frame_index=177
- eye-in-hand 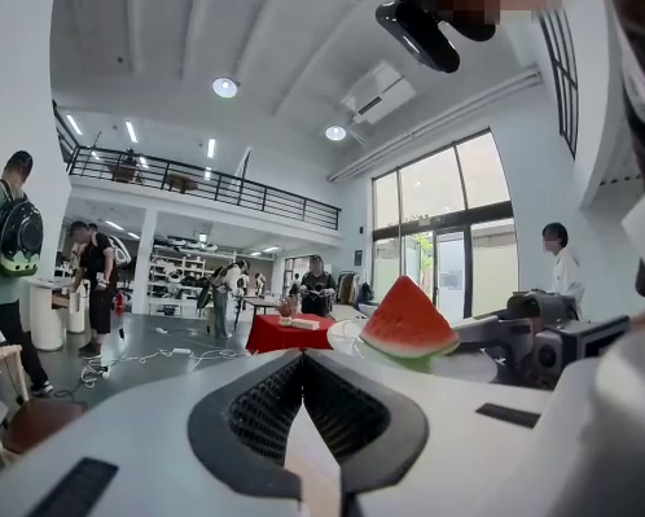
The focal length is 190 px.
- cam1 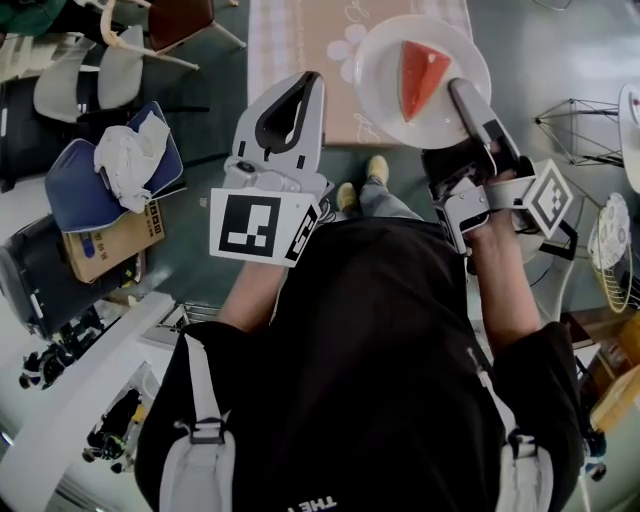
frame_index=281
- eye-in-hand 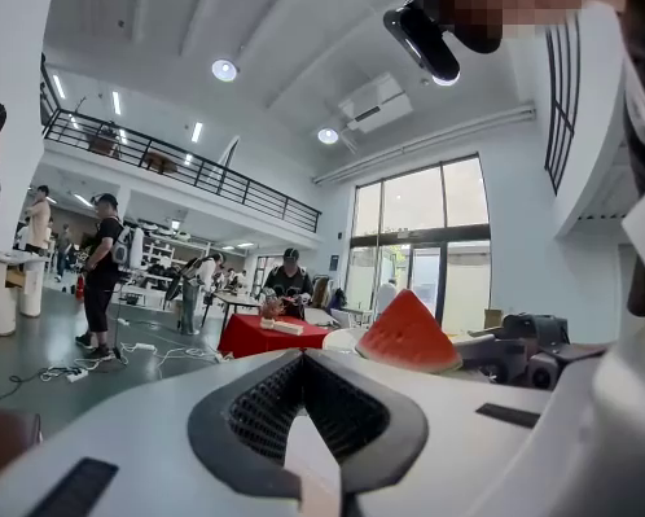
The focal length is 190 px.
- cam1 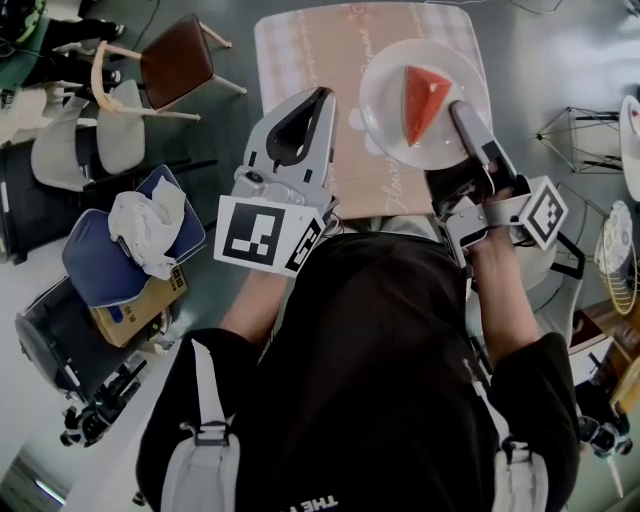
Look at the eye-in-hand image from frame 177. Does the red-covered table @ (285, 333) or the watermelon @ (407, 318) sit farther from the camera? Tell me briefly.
Looks like the red-covered table.
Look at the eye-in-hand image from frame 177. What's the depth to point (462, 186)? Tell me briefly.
It's about 379 centimeters away.
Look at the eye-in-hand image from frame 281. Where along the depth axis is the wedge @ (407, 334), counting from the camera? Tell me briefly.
Estimated at 14 centimeters.
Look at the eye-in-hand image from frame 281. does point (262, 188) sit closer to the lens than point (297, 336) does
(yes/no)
no
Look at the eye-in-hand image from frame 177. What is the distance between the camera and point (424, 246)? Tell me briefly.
About 460 centimeters.
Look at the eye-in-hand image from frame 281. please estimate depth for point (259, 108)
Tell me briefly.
Point (259, 108) sits about 496 centimeters away.
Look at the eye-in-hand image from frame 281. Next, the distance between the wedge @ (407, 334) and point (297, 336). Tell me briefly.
141 centimeters or so.
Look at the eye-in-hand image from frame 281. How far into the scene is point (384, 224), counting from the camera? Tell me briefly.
Maybe 520 centimeters.
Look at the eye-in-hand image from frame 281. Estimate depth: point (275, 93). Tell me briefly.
Roughly 446 centimeters from the viewpoint.
